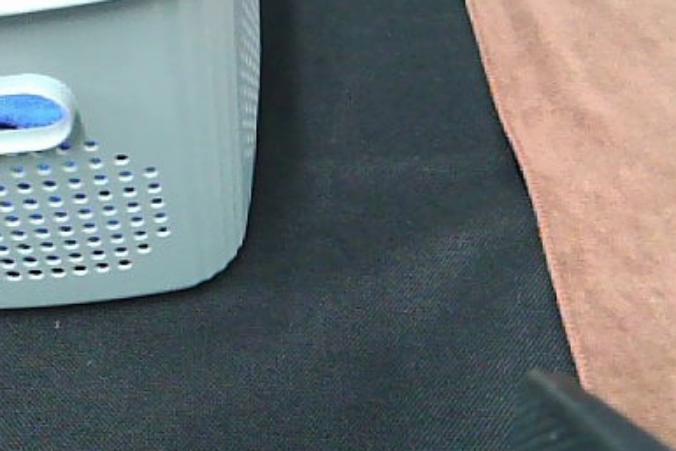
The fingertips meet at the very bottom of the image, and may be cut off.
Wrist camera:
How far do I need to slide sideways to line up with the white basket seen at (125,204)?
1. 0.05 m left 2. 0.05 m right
1
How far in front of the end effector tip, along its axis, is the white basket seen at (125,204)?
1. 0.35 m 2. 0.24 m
2
